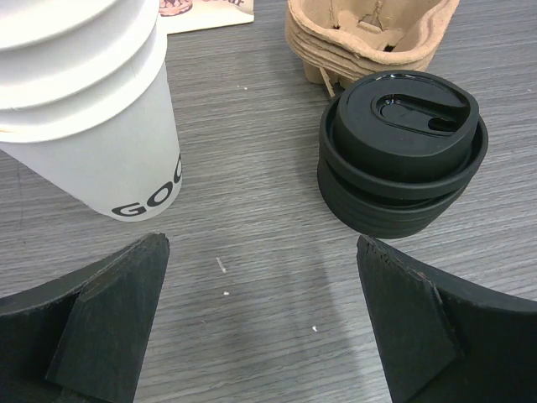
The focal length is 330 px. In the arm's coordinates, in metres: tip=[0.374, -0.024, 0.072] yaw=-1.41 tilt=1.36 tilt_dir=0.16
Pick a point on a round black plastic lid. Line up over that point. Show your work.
Round black plastic lid: pixel (405, 125)
Where the gripper would land: (261, 277)
Error right in the image ≈ 0.075 m
Error up in the image ≈ 0.061 m
Image right, in the arm's axes = (cos(yaw), sin(yaw)) = (cos(-1.41), sin(-1.41)) = (0.160, -0.987)
Image up, in the arm's axes = (-sin(yaw), cos(yaw)) = (0.987, 0.160)
Move = error right × image right + error up × image up = 0.075 × (0.160, -0.987) + 0.061 × (0.987, 0.160) = (0.072, -0.064) m
New position = tip + move = (0.374, -0.024) + (0.072, -0.064) = (0.446, -0.088) m
Distance to move = √(0.072² + (-0.064)²) = 0.096 m
Lined up before the move (within 0.02 m)? 0.096 ≥ 0.02, so no
